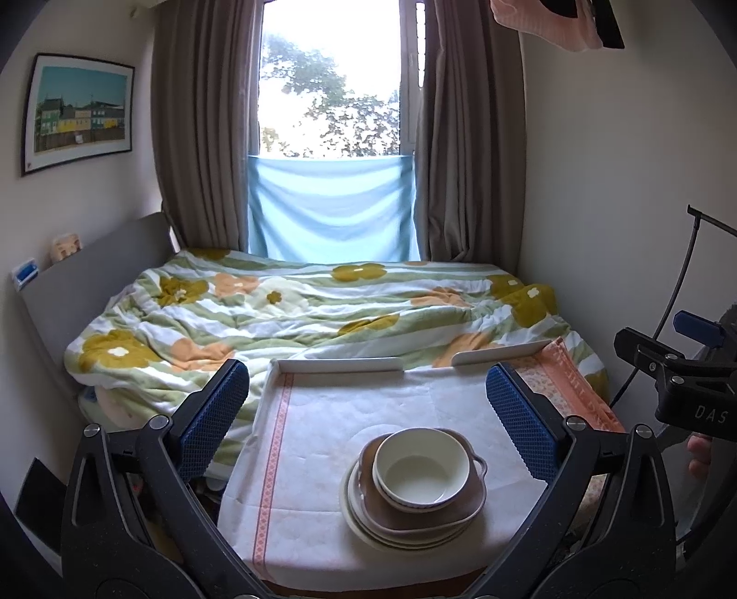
depth offset the surface at (229, 227) relative to the surface at (544, 161)	0.30 m
the surface at (508, 333) compared to the surface at (317, 287), nearer	The surface at (508, 333)
closest between the surface at (274, 103) and the surface at (149, 353)	The surface at (149, 353)
dist the surface at (347, 139) to the surface at (544, 161)	1.16 m
depth to the surface at (347, 139)	1.56 m
